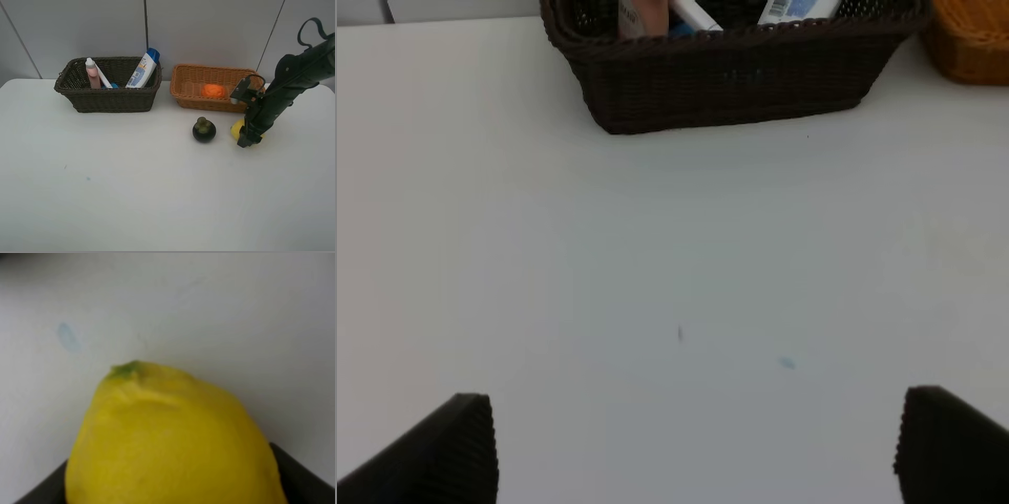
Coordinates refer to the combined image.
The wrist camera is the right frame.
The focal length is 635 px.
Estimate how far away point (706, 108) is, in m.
0.494
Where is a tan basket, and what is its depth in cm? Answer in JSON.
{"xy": [972, 48], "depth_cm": 51.9}
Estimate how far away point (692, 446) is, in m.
0.355
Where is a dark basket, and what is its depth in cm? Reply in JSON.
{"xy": [736, 85], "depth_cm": 47.4}
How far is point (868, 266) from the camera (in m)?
0.439
